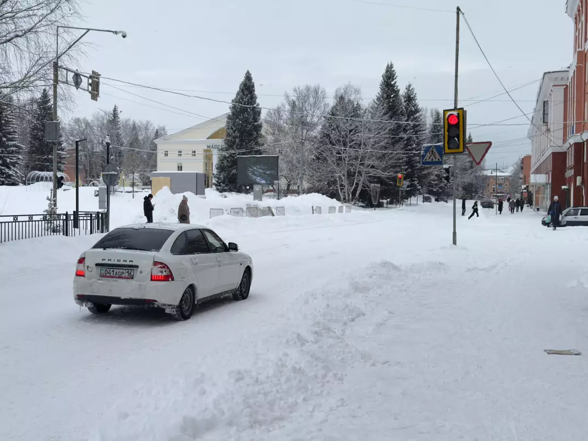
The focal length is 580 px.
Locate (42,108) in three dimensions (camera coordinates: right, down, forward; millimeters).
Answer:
(-8197, -3668, 18957)

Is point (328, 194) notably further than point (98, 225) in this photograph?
Yes

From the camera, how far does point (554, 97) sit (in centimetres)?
6705

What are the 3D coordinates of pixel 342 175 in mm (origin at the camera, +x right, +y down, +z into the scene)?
(5252, -4927, 63091)

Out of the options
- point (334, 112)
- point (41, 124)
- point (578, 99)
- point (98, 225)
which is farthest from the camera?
point (334, 112)

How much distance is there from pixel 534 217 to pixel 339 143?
21.2m

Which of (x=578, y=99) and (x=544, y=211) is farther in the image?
(x=544, y=211)

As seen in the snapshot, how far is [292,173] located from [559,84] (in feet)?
106

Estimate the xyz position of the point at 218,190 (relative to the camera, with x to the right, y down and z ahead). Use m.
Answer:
(-9.90, -3.91, 75.82)

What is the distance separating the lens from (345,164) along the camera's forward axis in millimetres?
61372

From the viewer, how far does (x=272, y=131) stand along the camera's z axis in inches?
3000

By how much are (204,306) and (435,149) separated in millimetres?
11667

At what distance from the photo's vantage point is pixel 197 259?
30.3ft

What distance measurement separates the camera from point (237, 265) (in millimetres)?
10743

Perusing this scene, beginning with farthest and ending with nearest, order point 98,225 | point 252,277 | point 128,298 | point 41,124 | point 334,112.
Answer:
1. point 334,112
2. point 98,225
3. point 41,124
4. point 252,277
5. point 128,298

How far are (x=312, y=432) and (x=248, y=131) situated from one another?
72.7 metres

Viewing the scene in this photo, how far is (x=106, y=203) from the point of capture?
26238 millimetres

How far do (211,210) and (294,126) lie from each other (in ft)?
111

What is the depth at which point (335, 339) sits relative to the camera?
720cm

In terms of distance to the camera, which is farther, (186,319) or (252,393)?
(186,319)

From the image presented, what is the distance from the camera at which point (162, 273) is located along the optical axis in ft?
27.2

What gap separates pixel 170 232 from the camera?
29.8 ft

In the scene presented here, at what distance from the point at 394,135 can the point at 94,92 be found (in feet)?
165
